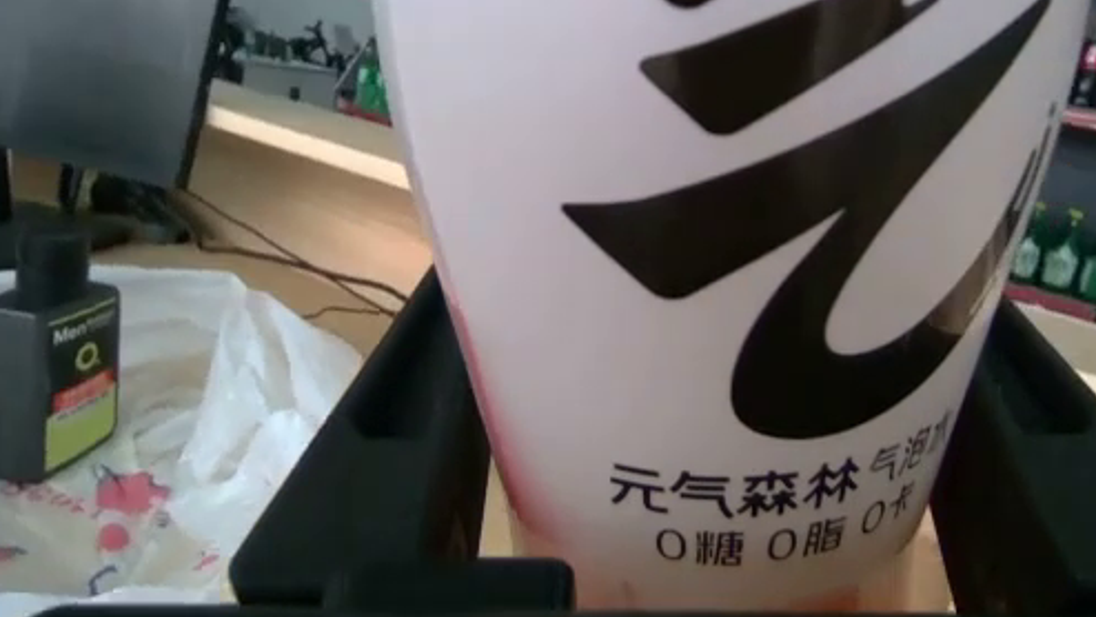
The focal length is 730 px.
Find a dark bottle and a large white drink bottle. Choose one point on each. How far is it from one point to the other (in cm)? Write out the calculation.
Dark bottle: at (47, 325), depth ~ 38.1 cm
Large white drink bottle: at (726, 43), depth ~ 5.2 cm
Offset in the image plane ~ 32.5 cm
Depth offset = 38.1 - 5.2 = 32.9 cm
Distance = sqrt(offset in the image plane**2 + depth offset**2) = sqrt(32.5**2 + 32.9**2) = 46.2 cm
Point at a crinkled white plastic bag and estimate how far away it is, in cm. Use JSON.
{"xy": [120, 533], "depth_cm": 36.9}
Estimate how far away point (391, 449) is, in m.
0.078
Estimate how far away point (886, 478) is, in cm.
7.8
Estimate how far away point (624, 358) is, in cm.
6.6
